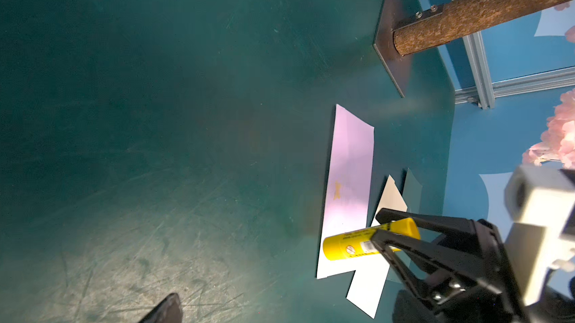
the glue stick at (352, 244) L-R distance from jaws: right 64 mm
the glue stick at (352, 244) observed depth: 230 mm
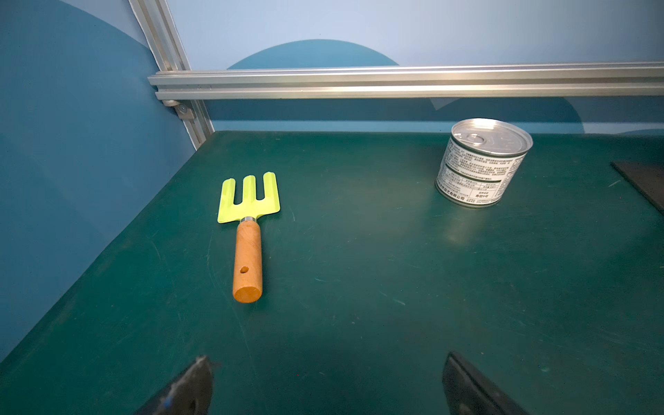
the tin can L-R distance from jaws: right 146 mm
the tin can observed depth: 222 mm
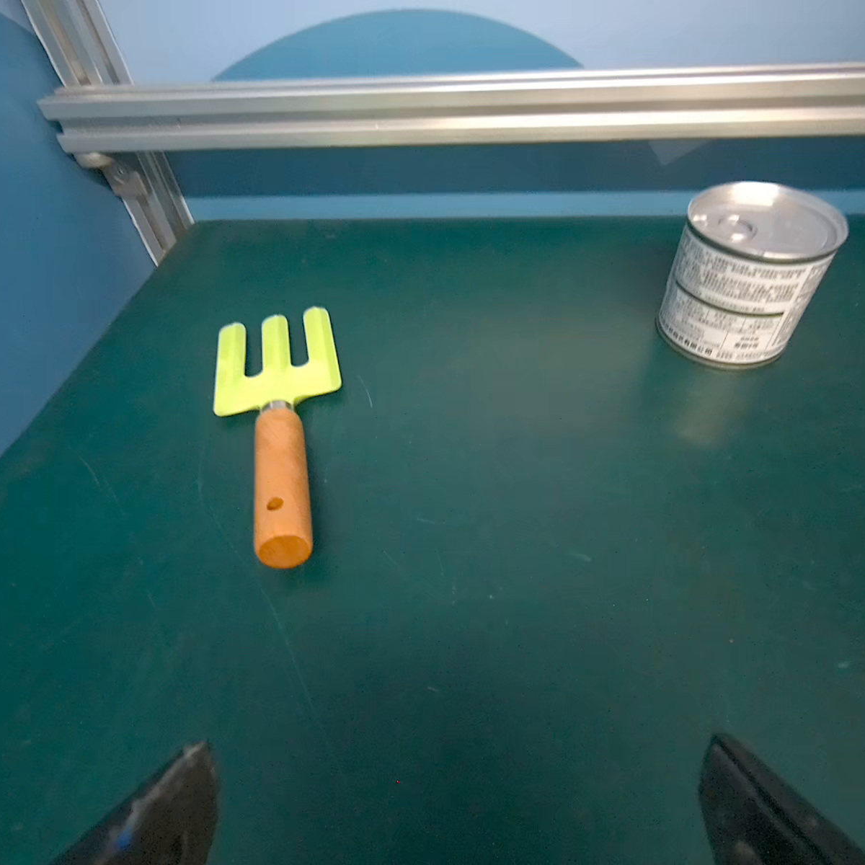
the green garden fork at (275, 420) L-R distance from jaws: left 89 mm
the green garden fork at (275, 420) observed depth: 232 mm
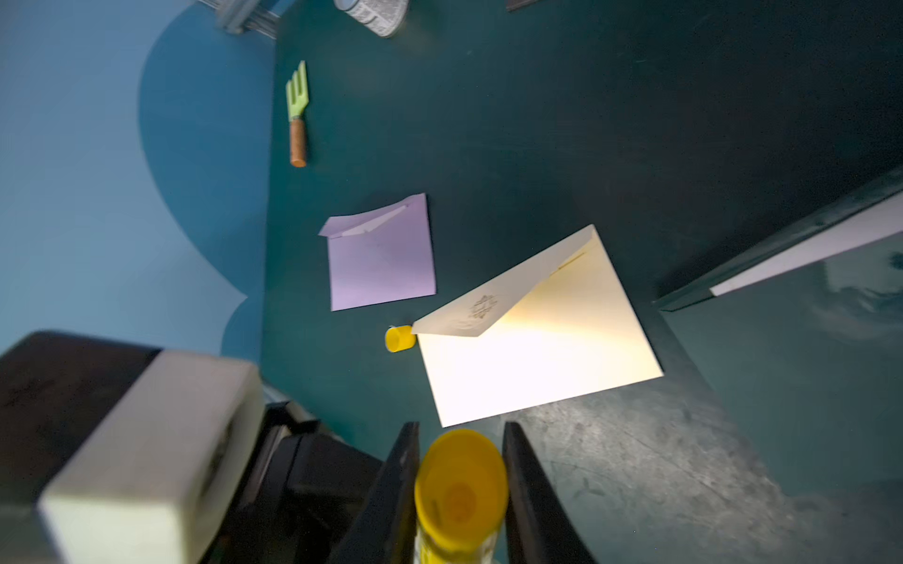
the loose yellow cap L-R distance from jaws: left 65 mm
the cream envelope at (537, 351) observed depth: 276 mm
